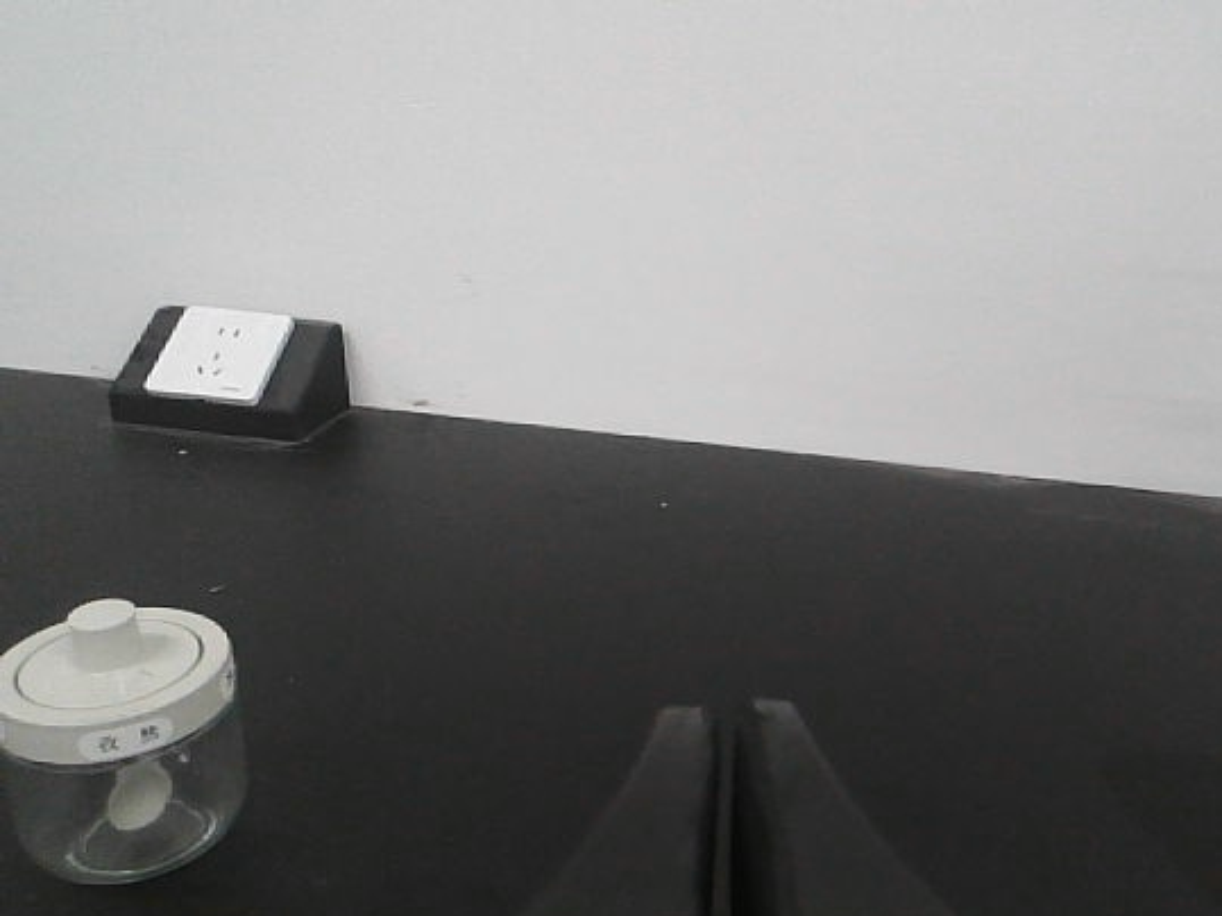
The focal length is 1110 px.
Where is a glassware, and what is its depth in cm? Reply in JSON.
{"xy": [119, 740], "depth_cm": 38.2}
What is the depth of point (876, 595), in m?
0.67
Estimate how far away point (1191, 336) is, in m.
0.82
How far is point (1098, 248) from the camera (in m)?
0.80
